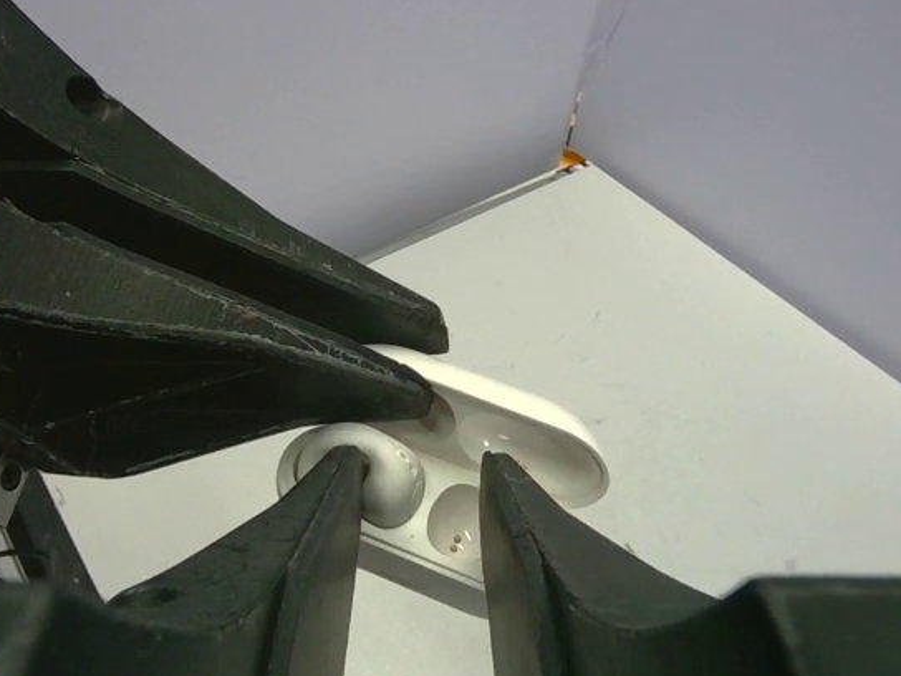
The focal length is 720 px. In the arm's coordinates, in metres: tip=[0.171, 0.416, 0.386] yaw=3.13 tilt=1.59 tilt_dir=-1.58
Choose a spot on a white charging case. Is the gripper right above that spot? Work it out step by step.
White charging case: at (489, 418)
Spot straight below the gripper: (419, 468)
Gap right in the image: about 0.013 m
Gap up in the image: about 0.005 m
Image right, in the arm's axes = (cos(yaw), sin(yaw)) = (cos(3.13), sin(3.13)) = (-1.000, 0.012)
Image up, in the arm's axes = (-sin(yaw), cos(yaw)) = (-0.012, -1.000)
Move = gap right * image right + gap up * image up = 0.013 * (-1.000, 0.012) + 0.005 * (-0.012, -1.000) = (-0.013, -0.005) m
Goal = tip + move = (0.171, 0.416) + (-0.013, -0.005) = (0.158, 0.411) m
Distance to move = sqrt((-0.013)^2 + (-0.005)^2) = 0.014 m
Lined up (within 0.02 m)? 0.014 < 0.02, so yes
